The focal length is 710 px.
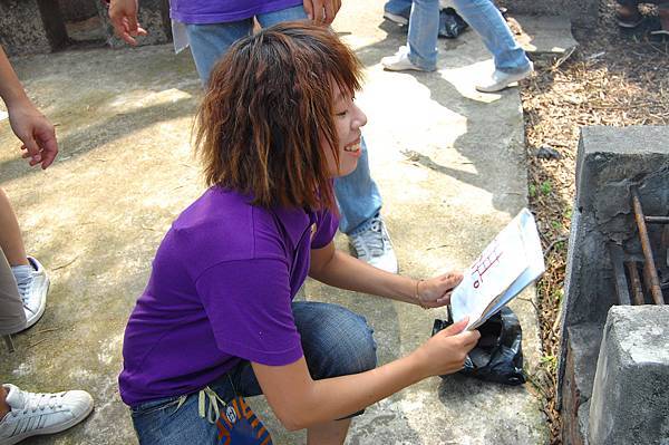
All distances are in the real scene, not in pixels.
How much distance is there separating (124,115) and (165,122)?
0.29 m

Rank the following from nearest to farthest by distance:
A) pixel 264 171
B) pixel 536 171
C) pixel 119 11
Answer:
pixel 264 171
pixel 119 11
pixel 536 171

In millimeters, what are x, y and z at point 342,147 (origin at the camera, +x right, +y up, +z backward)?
(17, 154, -1461)

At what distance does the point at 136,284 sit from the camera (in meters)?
2.72

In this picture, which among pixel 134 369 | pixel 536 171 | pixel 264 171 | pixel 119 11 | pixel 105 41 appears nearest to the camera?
pixel 264 171

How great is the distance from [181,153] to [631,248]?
7.83 ft

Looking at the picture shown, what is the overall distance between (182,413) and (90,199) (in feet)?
6.31

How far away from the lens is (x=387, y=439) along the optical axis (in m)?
2.01

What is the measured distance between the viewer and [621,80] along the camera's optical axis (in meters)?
4.10

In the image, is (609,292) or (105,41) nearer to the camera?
(609,292)

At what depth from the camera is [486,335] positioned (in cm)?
214

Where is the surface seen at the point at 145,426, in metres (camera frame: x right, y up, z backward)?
(-0.43, -0.47, -1.62)

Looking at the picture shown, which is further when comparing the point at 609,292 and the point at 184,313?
the point at 609,292

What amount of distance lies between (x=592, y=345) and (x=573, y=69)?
9.31 feet

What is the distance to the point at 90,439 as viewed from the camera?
211 cm

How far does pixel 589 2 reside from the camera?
466cm

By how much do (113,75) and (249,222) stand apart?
3475 millimetres

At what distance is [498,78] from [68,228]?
2343 mm

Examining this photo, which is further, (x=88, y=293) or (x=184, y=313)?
(x=88, y=293)

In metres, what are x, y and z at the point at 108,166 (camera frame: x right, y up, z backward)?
(-1.12, 0.28, -3.51)

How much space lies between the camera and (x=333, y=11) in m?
2.36

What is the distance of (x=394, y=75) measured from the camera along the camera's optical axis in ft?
13.8

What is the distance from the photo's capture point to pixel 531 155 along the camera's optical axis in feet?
11.4
